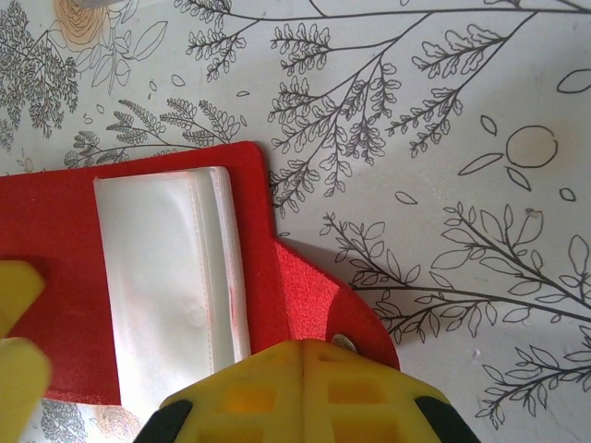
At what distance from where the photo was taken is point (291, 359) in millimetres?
79

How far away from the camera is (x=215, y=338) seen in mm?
115

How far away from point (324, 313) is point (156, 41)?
109 millimetres

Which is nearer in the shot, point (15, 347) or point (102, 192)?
point (15, 347)

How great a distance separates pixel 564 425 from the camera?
0.251ft

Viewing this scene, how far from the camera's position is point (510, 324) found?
0.08 meters

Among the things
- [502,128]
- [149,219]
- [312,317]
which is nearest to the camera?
[502,128]

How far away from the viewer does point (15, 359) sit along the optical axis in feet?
0.30

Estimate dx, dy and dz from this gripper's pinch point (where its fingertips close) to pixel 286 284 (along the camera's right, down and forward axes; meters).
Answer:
(-0.005, -0.017, 0.012)

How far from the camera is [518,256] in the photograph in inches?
3.03

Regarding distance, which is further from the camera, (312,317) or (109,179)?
(109,179)

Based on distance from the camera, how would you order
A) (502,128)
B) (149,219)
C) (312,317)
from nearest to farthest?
(502,128) → (312,317) → (149,219)

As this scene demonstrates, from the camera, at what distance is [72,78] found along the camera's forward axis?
15.6 centimetres

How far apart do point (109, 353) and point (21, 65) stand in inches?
5.80

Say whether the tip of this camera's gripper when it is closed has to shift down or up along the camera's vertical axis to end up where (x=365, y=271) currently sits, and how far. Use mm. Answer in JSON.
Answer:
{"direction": "up", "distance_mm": 22}

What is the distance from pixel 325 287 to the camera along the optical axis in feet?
0.32

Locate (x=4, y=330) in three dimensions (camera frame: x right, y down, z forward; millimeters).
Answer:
(-127, 47, 154)

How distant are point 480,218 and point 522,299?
0.02 meters

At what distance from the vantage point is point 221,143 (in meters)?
0.12

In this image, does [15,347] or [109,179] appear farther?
[109,179]

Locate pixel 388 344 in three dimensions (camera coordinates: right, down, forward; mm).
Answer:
(21, 29, 84)

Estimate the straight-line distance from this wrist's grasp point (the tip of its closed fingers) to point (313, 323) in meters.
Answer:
0.01

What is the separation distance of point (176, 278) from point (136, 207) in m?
0.03

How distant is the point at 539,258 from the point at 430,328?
2.9 cm

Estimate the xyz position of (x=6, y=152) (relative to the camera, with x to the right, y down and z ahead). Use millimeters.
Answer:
(-163, -38, 198)

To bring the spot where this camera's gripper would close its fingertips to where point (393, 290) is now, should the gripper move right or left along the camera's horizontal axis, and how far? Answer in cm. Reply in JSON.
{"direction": "right", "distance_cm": 2.3}

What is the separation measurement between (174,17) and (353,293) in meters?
0.11
